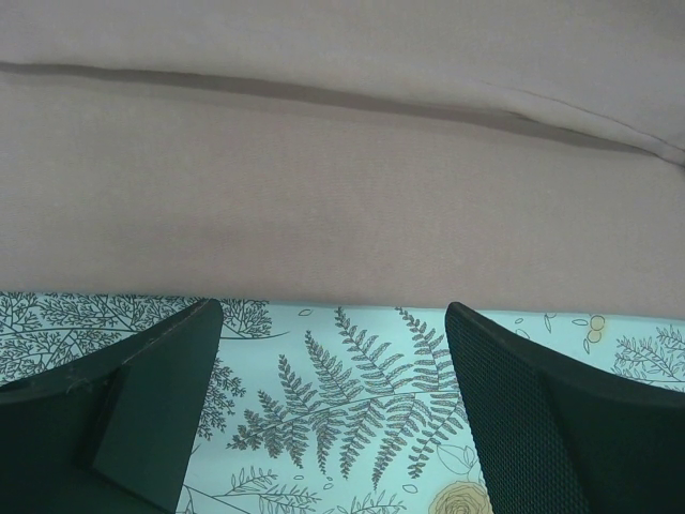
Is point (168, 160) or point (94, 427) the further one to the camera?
point (168, 160)

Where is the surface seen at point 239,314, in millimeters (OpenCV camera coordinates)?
(-46, 26, 206)

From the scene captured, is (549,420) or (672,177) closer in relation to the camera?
(549,420)

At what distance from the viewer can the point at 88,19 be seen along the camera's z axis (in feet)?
0.603

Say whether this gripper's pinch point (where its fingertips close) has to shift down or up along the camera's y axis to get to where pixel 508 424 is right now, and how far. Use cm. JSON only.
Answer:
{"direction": "down", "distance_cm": 1.9}

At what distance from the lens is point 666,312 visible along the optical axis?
0.796ft

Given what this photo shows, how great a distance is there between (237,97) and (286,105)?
2.3 cm

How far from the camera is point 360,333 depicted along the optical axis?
0.217 metres

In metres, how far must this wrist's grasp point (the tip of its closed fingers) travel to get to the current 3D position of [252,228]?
0.074

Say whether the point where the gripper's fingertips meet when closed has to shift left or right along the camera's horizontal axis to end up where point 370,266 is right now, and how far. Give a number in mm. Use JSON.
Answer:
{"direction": "right", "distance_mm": 20}

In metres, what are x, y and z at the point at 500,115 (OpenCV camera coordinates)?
(0.087, -0.076, 0.217)

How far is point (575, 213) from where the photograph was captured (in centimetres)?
22.9

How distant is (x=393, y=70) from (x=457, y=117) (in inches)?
1.61

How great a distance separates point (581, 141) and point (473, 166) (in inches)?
2.57

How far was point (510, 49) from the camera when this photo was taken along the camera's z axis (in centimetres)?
21.8

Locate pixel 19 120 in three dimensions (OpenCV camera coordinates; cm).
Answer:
(-13.9, -6.2, 18.3)

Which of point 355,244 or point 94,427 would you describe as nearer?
point 94,427

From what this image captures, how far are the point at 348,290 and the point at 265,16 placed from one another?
13.7cm

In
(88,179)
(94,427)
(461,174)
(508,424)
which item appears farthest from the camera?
(461,174)

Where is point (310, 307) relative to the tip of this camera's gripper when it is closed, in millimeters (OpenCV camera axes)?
(-10, 6, 62)

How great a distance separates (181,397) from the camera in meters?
0.113

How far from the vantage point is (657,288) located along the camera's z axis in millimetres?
241

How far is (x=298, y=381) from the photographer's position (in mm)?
214

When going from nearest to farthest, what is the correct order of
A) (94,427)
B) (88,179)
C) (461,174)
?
(94,427)
(88,179)
(461,174)

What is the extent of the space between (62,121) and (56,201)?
3.6 centimetres

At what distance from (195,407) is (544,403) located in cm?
9.5

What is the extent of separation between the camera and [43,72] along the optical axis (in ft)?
0.600
